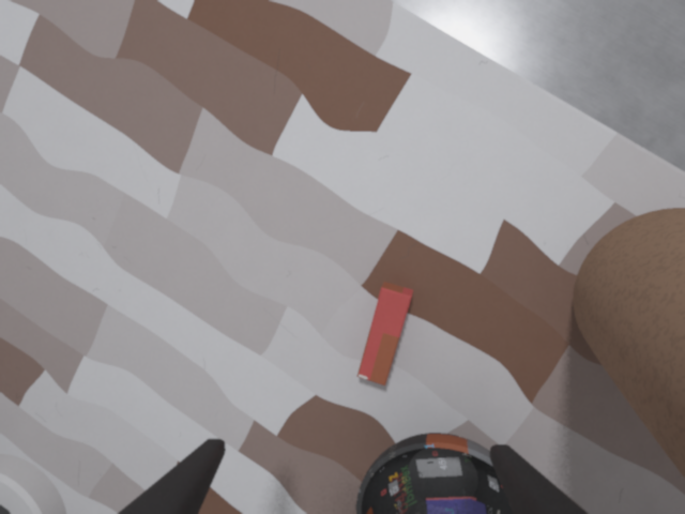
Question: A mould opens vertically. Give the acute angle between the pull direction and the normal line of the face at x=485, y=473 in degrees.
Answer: About 42 degrees.

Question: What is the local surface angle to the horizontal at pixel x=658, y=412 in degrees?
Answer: About 89 degrees.

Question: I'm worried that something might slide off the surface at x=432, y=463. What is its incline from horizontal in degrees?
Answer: About 0 degrees.

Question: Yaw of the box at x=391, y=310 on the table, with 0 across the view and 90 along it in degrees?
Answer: About 76 degrees.

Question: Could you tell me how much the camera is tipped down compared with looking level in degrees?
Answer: About 73 degrees.

